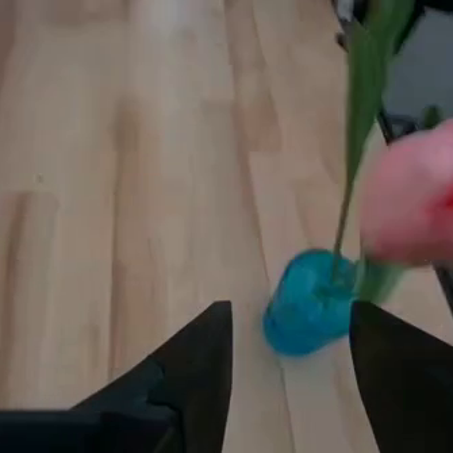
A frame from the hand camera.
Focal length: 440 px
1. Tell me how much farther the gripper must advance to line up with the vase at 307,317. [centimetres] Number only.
18
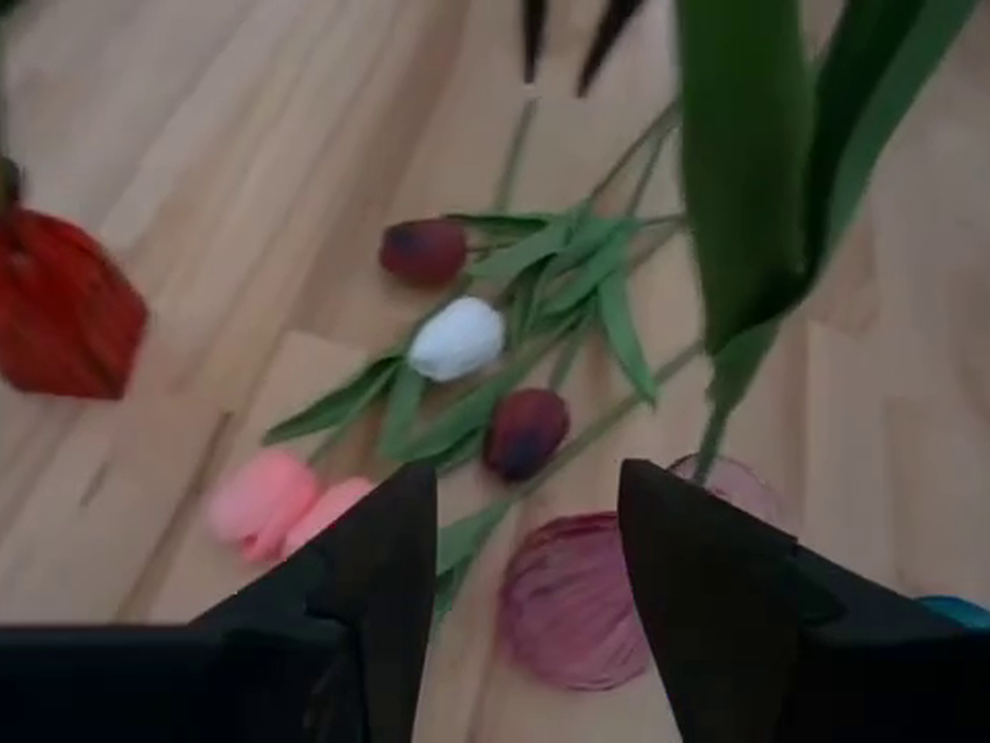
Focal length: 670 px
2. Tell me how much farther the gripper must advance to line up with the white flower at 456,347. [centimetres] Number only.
20
